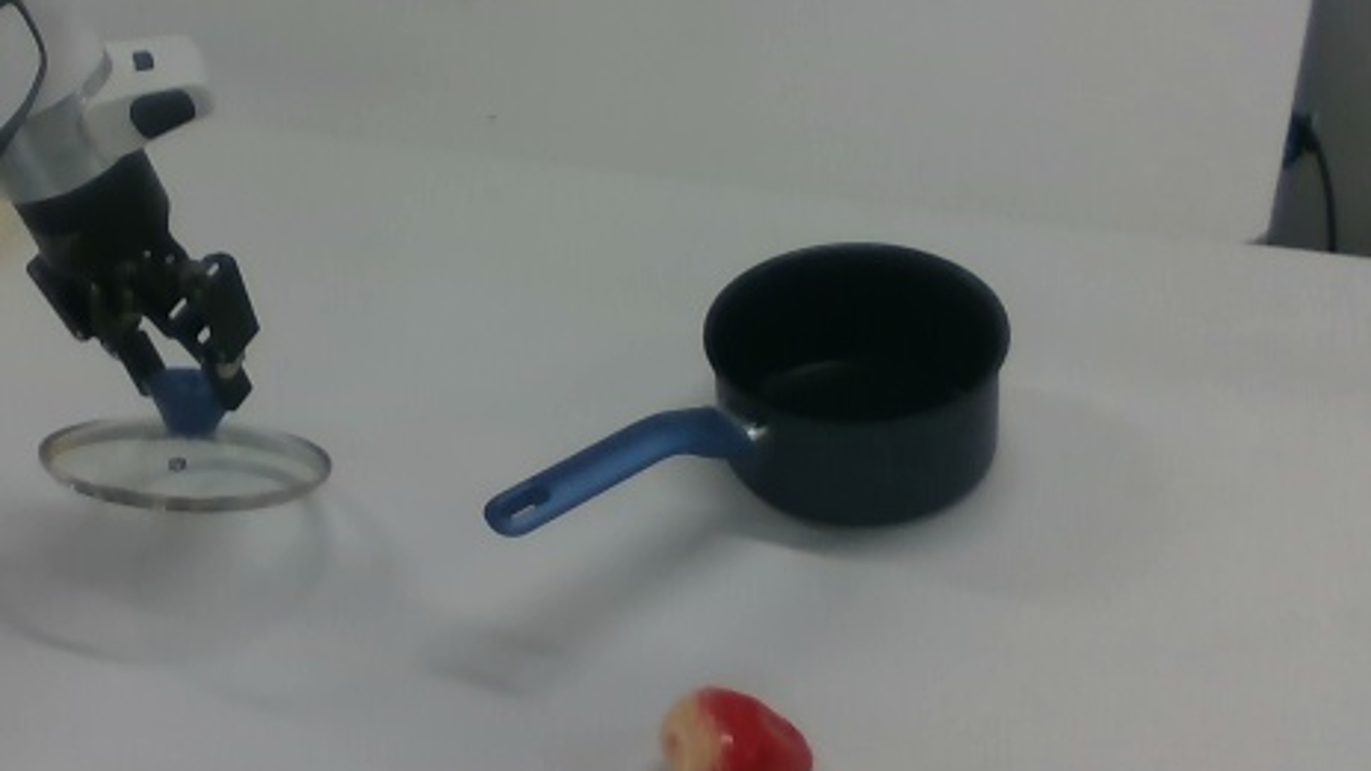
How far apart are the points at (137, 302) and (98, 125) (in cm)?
11.8
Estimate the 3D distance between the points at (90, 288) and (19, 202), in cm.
7.1
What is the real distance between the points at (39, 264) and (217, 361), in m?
0.12
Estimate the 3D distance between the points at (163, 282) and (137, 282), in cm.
1.9
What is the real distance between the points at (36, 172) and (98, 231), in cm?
5.1
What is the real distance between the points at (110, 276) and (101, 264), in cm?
4.2
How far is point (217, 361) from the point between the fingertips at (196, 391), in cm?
5.5
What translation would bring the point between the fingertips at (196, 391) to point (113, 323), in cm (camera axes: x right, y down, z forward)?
-4.4, -4.1, -2.8
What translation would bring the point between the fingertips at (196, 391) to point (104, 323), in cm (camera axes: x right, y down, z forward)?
-4.8, -4.1, -3.4
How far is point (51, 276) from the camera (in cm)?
102.5
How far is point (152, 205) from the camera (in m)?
0.96
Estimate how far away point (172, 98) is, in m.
0.91
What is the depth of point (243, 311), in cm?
98.2
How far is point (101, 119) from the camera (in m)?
0.91
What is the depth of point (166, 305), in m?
0.98
